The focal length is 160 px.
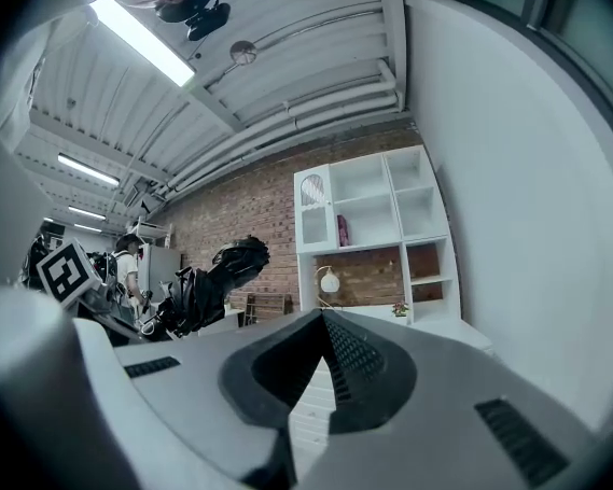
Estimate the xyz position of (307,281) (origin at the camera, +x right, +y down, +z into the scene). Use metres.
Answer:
(0.006, 0.285, 1.257)

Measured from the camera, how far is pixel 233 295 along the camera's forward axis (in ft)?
6.14

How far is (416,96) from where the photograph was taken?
941 mm

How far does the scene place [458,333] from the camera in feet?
1.85

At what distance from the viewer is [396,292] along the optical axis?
1.15 metres

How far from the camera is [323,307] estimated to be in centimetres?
138.0

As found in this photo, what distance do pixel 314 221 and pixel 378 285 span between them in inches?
28.74

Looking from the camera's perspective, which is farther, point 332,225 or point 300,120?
point 300,120

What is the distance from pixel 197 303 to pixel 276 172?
1.88 m

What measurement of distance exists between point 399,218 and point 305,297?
2.806ft

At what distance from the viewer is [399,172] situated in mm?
1155

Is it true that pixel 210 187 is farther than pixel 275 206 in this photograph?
Yes

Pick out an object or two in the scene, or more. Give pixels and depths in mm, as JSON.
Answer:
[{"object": "umbrella", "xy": [220, 275], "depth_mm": 256}]

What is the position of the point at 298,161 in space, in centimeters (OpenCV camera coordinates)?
(-9.9, -94.9, 171.2)

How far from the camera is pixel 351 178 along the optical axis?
1.32m

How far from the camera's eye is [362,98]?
112.8 cm

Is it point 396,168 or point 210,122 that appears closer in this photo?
point 396,168

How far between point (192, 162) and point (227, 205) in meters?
1.33
